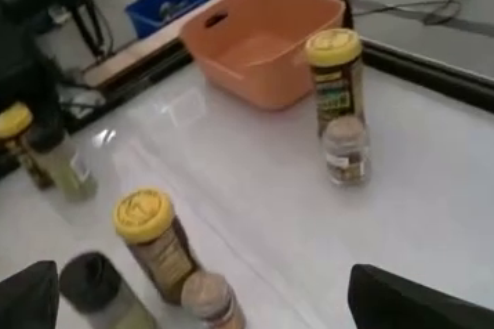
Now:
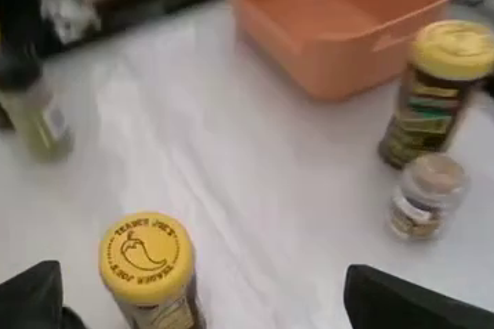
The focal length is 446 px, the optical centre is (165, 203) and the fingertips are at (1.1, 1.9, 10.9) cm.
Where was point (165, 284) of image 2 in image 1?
[155, 222]
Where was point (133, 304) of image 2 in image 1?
[137, 243]
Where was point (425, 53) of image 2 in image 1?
[312, 53]
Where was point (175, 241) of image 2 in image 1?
[158, 198]
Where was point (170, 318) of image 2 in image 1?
[171, 259]
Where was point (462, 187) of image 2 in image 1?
[364, 132]
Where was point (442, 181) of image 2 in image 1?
[346, 133]
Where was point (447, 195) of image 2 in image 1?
[355, 142]
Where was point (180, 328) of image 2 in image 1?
[182, 270]
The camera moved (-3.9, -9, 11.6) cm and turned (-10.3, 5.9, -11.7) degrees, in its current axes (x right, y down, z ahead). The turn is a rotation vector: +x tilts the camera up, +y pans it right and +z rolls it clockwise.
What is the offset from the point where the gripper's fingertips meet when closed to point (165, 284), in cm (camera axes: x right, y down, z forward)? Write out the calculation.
In image 1: (155, 222)
Lens distortion: small
Corrected for the turn = (155, 222) rotated by (10.3, -5.9, 11.7) degrees = (113, 135)
Shift in y = 135 − 284 = -149 px
Pixels from centre = 135 − 203 = -68 px
Depth = (focal length × move down − pixels from centre × move ahead) / shift = (446 × (-9) − (-68) × 11.6) / (-149) = (-4014 − (-788.8)) / (-149) = -3225.2 / (-149) = 21.6 cm
Right of the camera = (x − centre x) × depth / focal length = (165 − 165) × 21.6 / 446 = 0.0 cm
Down from the camera = (y − centre y) × depth / focal length = (284 − 203) × 21.6 / 446 = 3.9 cm
From the fingertips = (right, down, depth) − fingertips = (0.0, 3.9, 21.6) − (1.1, 1.9, 10.9) = (-1.1, 2.0, 10.7) cm
Would the fingertips close on that exact spot? no
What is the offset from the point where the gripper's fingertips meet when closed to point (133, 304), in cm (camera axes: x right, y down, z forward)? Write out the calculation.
In image 1: (137, 243)
Lens distortion: small
Corrected for the turn = (137, 243) rotated by (10.3, -5.9, 11.7) degrees = (91, 152)
Shift in y = 152 − 304 = -152 px
Pixels from centre = 152 − 203 = -51 px
Depth = (focal length × move down − pixels from centre × move ahead) / shift = (446 × (-9) − (-51) × 11.6) / (-152) = (-4014 − (-591.6)) / (-152) = -3422.4 / (-152) = 22.5 cm
Right of the camera = (x − centre x) × depth / focal length = (133 − 165) × 22.5 / 446 = -1.6 cm
Down from the camera = (y − centre y) × depth / focal length = (304 − 203) × 22.5 / 446 = 5.1 cm
From the fingertips = (right, down, depth) − fingertips = (-1.6, 5.1, 22.5) − (1.1, 1.9, 10.9) = (-2.7, 3.2, 11.6) cm
Would the fingertips close on that exact spot? no
